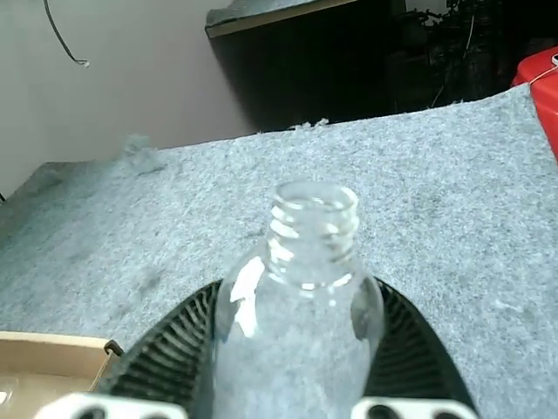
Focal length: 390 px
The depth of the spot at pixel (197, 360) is 9 centimetres.
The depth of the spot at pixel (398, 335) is 10 centimetres.
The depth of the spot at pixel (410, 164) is 32 centimetres.
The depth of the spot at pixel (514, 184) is 27 centimetres.
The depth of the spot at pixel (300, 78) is 123 centimetres.
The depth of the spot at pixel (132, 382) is 8 centimetres.
